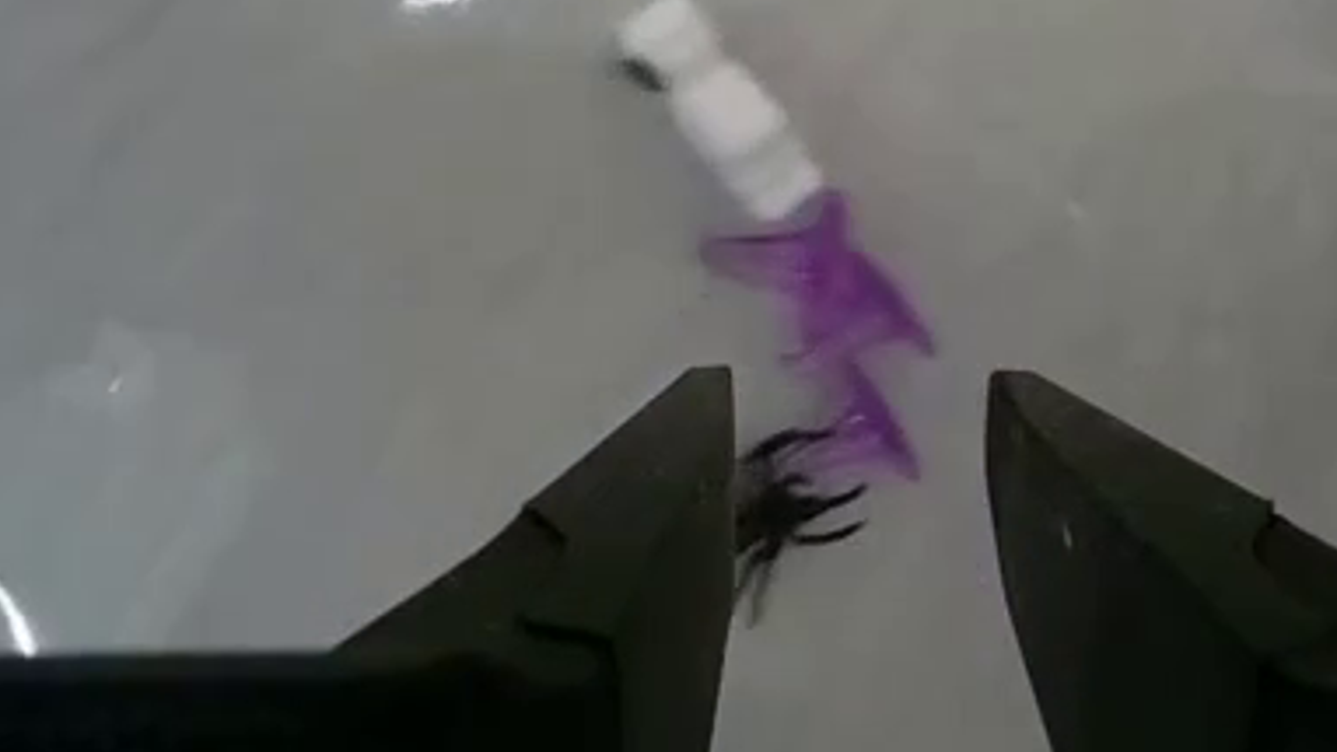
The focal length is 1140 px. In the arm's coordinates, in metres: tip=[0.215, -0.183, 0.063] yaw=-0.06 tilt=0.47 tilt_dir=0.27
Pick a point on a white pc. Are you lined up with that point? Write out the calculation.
White pc: pixel (712, 117)
Spot straight below the gripper: (636, 270)
Gap right in the image ≈ 0.008 m
Gap up in the image ≈ 0.023 m
Image right, in the arm's axes = (cos(yaw), sin(yaw)) = (cos(-0.06), sin(-0.06)) = (0.998, -0.060)
Image up, in the arm's axes = (-sin(yaw), cos(yaw)) = (0.060, 0.998)
Move = gap right × image right + gap up × image up = 0.008 × (0.998, -0.060) + 0.023 × (0.060, 0.998) = (0.009, 0.022) m
Goal = tip + move = (0.215, -0.183) + (0.009, 0.022) = (0.224, -0.161) m
Distance to move = √(0.009² + 0.022²) = 0.024 m
Lined up (within 0.02 m)? 0.024 ≥ 0.02, so no
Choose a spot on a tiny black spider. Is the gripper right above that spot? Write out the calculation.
Tiny black spider: pixel (789, 498)
Spot straight below the gripper: (636, 270)
Gap right in the image ≈ 0.024 m
Gap up in the image ≈ -0.041 m
Image right, in the arm's axes = (cos(yaw), sin(yaw)) = (cos(-0.06), sin(-0.06)) = (0.998, -0.060)
Image up, in the arm's axes = (-sin(yaw), cos(yaw)) = (0.060, 0.998)
Move = gap right × image right + gap up × image up = 0.024 × (0.998, -0.060) + (-0.041) × (0.060, 0.998) = (0.021, -0.042) m
Goal = tip + move = (0.215, -0.183) + (0.021, -0.042) = (0.236, -0.225) m
Distance to move = √(0.021² + (-0.042)²) = 0.047 m
Lined up (within 0.02 m)? 0.047 ≥ 0.02, so no
